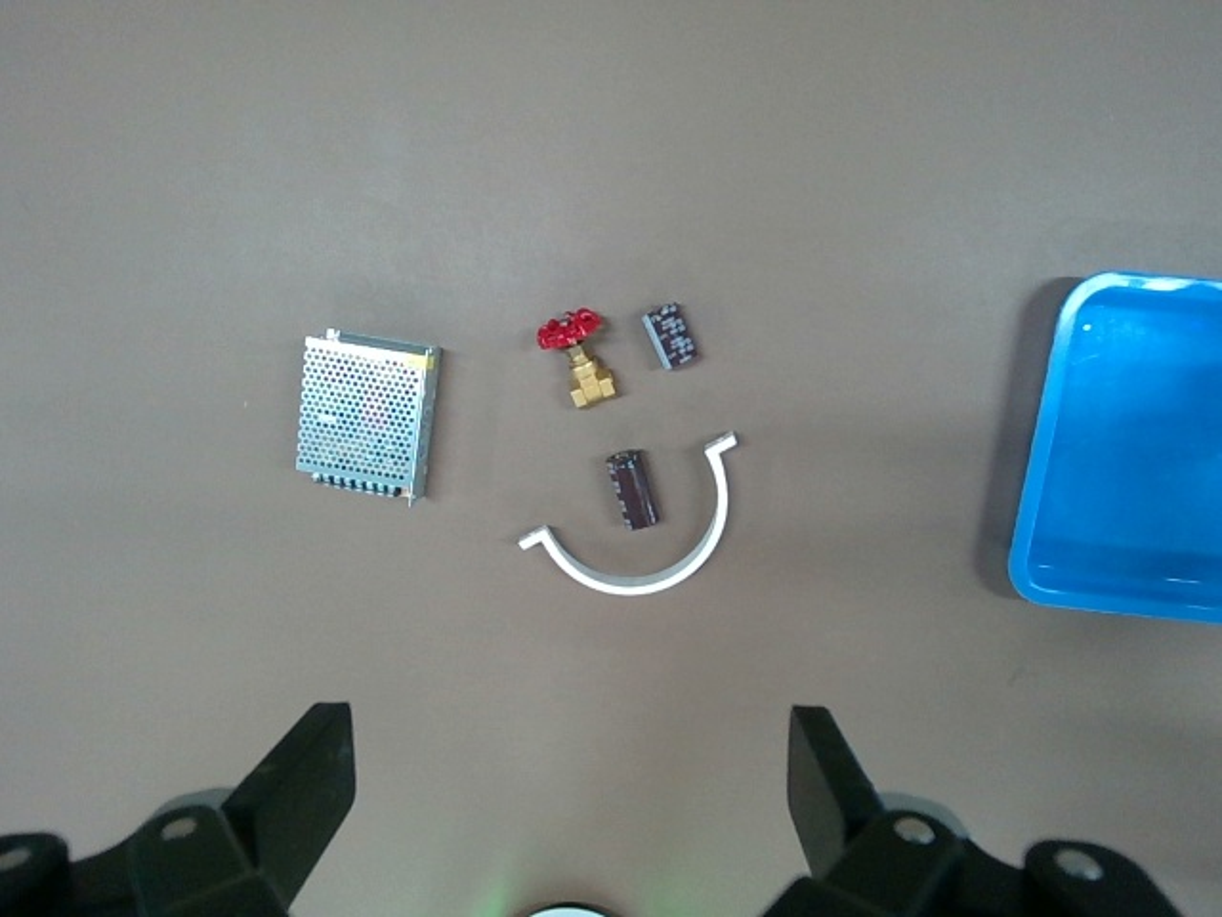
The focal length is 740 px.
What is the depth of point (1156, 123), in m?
0.55
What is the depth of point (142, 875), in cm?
9.5
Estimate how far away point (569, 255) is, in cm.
59.6
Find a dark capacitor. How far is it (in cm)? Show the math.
Position in the image: (634, 488)
Edge pixels: (623, 450), (643, 528)
Apparent size = √((643 − 623)² + (528 − 450)²) = 81 px
Physical size ≈ 6.6 cm
Depth = focal length × physical size / apparent size = 740 × 6.6 / 81 = 60.3 cm
